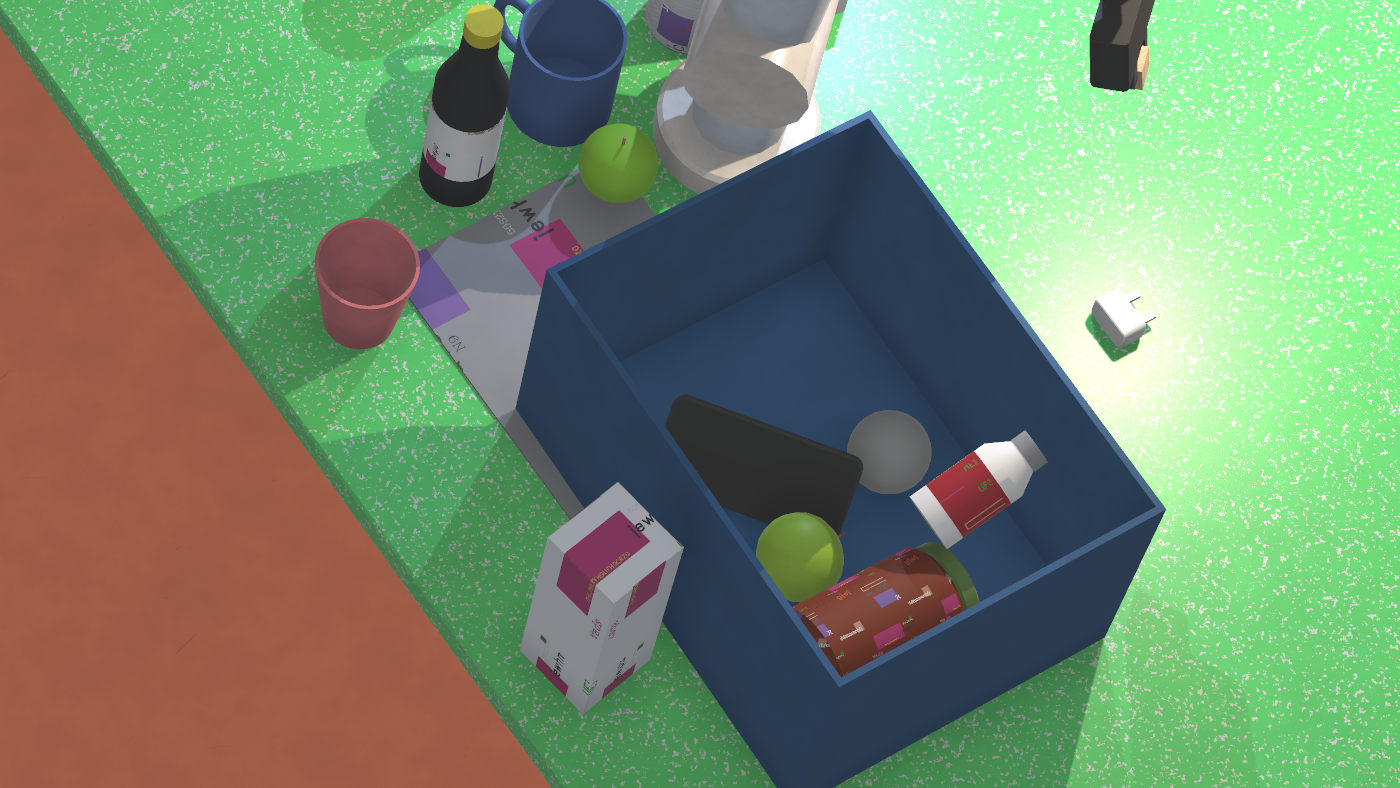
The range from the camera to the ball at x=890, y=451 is 3.88m.
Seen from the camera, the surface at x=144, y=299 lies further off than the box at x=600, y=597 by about 1.29m.
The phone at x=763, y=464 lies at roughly 3.88m from the camera.
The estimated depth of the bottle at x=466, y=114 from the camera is 3.88m.
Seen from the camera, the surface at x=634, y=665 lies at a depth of 3.81m.
